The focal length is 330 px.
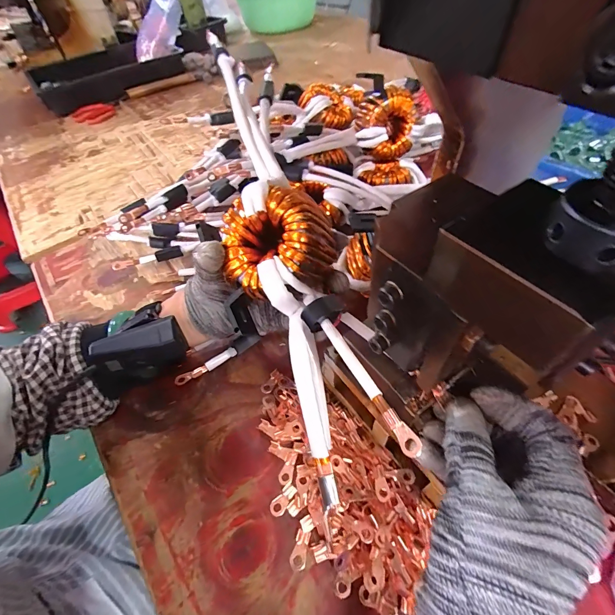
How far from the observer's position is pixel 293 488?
0.27 m

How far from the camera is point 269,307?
0.959 feet

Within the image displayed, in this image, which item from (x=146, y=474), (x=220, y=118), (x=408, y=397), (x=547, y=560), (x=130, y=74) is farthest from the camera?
(x=130, y=74)

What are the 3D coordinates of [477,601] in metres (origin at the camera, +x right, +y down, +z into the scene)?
(0.066, 0.113, 0.128)

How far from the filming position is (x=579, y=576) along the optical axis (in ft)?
0.42

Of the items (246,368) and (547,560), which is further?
(246,368)

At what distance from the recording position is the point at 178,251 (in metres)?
0.42

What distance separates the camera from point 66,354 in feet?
0.95

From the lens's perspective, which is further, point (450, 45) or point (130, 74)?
point (130, 74)

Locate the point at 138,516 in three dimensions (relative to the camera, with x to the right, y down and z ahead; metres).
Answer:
(-0.135, 0.168, 0.267)

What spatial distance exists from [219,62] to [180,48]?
855 millimetres

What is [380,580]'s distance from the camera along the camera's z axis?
22.6 centimetres

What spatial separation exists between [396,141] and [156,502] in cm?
48.7

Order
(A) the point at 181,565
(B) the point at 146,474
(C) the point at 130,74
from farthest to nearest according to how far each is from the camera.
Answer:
(C) the point at 130,74 → (B) the point at 146,474 → (A) the point at 181,565

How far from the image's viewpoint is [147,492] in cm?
27.7

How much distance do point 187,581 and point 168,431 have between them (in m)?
0.12

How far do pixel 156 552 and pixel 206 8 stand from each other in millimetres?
1466

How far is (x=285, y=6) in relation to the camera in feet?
3.48

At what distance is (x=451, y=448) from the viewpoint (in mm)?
169

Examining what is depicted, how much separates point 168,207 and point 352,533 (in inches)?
15.97

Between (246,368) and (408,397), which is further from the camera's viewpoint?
(246,368)

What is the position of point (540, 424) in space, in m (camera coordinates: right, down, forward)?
(0.120, 0.060, 0.171)

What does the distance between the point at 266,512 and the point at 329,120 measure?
491 millimetres
